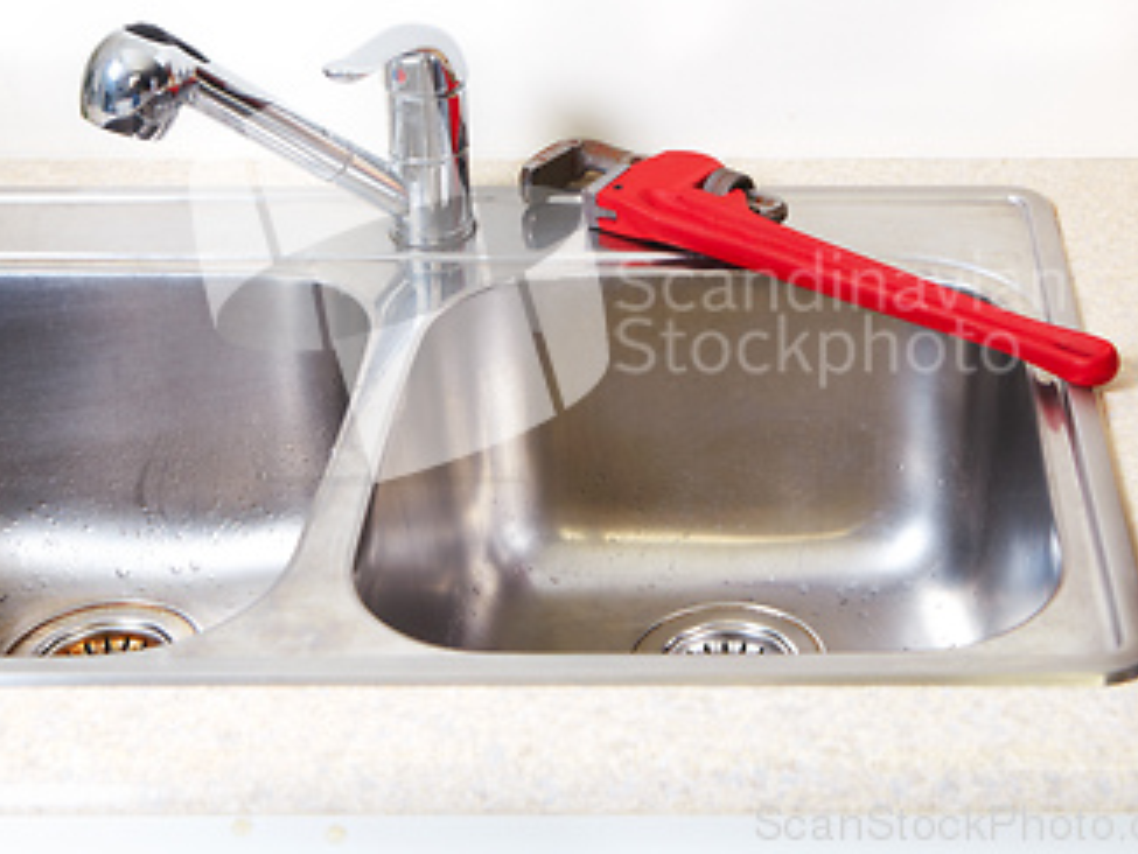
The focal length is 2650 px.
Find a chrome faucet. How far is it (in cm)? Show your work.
Position in the image: (232, 103)
Edges: (89, 68), (467, 155)
Size in pixels = √((467 - 89)² + (155 - 68)²) = 388 px
Real size ≈ 20.6 cm
Depth = focal length × real size / size in pixels = 2650 × 20.6 / 388 = 140.7 cm
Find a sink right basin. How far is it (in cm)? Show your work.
Position in the image: (709, 481)
Edges: (386, 474), (1045, 481)
Size in pixels = √((1045 - 386)² + (481 - 474)²) = 659 px
Real size ≈ 36.0 cm
Depth = focal length × real size / size in pixels = 2650 × 36.0 / 659 = 144.8 cm
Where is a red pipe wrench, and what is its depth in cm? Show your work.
Position in the image: (786, 253)
Edges: (526, 162), (1115, 372)
Size in pixels = √((1115 - 526)² + (372 - 162)²) = 625 px
Real size ≈ 33.6 cm
Depth = focal length × real size / size in pixels = 2650 × 33.6 / 625 = 142.5 cm
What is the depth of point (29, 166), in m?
1.562
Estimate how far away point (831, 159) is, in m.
1.545
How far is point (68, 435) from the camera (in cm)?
148.7
